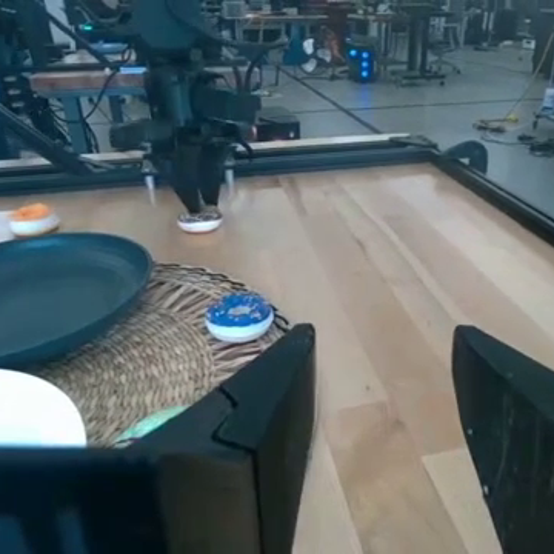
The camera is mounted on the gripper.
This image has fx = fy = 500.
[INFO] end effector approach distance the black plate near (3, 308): 0.260 m.
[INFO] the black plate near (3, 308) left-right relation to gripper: Left.
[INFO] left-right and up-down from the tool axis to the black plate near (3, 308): Left by 0.269 m, down by 0.103 m.
